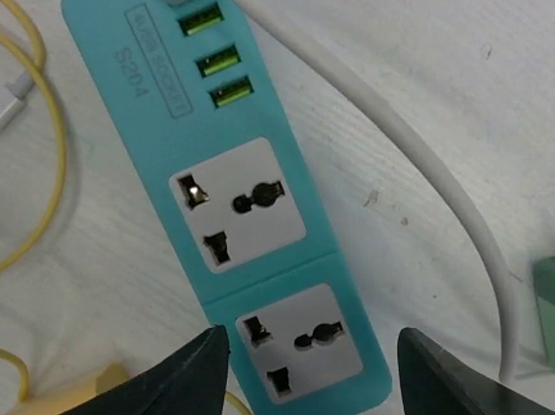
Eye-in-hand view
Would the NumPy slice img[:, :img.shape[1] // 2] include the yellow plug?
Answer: Yes.
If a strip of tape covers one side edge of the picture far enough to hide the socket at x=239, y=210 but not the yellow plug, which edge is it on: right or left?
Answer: Right.
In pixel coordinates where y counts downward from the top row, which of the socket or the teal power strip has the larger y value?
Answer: The socket.
